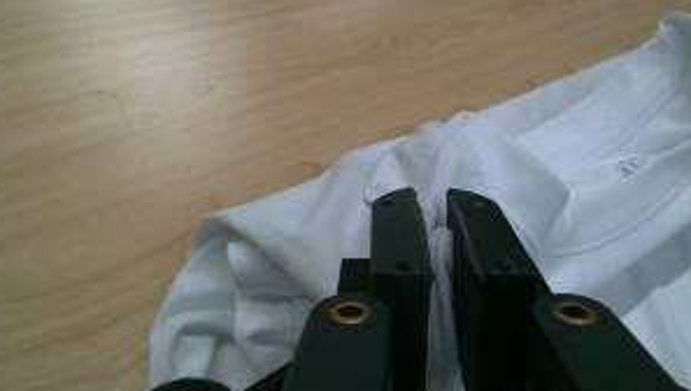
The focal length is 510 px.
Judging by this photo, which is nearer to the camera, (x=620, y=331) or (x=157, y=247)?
(x=620, y=331)

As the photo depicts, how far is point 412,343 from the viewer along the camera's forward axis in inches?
3.04

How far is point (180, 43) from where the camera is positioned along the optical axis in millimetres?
252

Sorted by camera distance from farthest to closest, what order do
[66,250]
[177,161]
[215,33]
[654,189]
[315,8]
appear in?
[315,8], [215,33], [177,161], [66,250], [654,189]

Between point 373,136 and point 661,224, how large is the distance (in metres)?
0.119

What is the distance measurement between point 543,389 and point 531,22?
0.292 m

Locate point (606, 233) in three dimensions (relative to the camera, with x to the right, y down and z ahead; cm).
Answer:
(7.3, 1.1, 13.6)

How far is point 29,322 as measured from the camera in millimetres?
155

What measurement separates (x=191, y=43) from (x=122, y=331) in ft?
0.496

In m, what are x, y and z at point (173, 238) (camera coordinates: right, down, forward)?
(-0.059, 0.015, 0.178)

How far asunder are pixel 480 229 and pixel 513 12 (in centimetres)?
27.1

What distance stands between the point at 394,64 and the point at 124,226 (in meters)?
0.152

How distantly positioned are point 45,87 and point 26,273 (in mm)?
93

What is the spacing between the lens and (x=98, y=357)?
5.90 inches

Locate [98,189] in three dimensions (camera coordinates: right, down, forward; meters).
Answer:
(-0.088, -0.002, 0.189)

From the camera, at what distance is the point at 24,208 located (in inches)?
7.13

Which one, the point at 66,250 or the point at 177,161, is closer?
the point at 66,250

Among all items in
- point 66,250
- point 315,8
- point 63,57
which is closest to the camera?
point 66,250

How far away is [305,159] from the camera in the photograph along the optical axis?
0.688 ft

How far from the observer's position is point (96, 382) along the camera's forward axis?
0.145 m

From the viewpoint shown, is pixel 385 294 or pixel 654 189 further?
pixel 654 189

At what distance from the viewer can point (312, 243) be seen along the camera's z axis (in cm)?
11.2

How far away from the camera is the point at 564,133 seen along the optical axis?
0.162 metres
